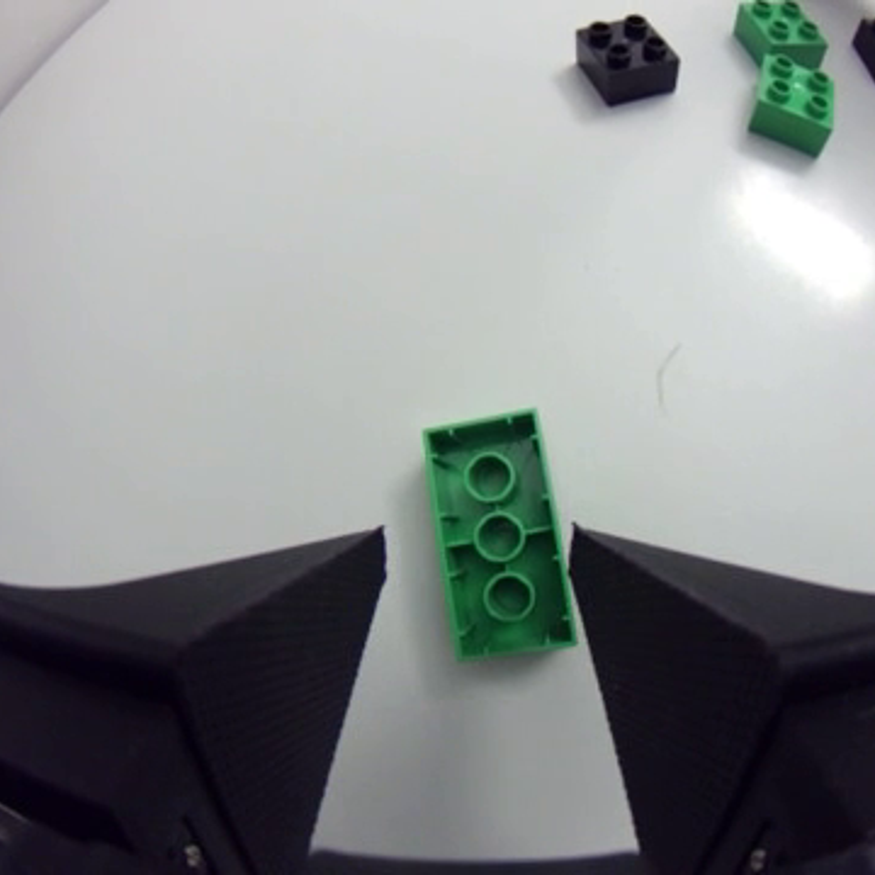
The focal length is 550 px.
<question>To pick up the green plastic duplo brick at 494,518, how wide is it across? (in centimetres)</question>
<answer>3.1</answer>
<question>From the camera, how far is the green plastic duplo brick at 494,518? (in centimetres)</question>
<answer>14.3</answer>
